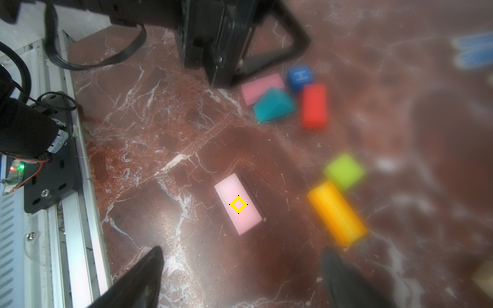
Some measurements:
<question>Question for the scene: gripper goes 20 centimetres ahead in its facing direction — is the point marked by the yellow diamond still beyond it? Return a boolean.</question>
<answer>False</answer>
